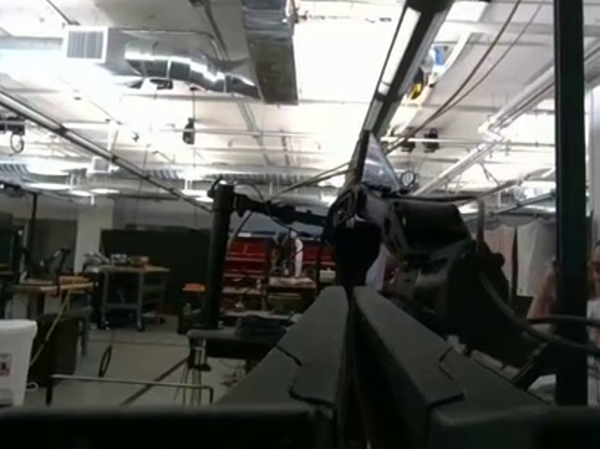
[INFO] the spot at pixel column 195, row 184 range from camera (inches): 217
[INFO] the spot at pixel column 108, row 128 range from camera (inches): 206
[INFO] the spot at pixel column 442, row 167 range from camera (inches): 204
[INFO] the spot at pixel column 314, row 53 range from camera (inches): 145
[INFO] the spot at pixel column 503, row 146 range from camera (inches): 194
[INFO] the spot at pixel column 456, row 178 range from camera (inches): 208
